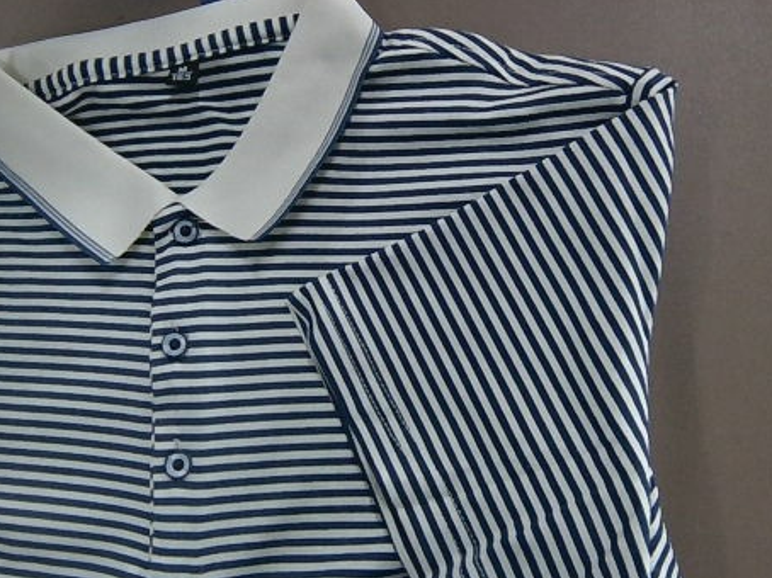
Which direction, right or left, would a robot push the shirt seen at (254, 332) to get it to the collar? left
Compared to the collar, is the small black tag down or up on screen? up
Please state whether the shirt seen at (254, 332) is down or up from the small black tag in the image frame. down
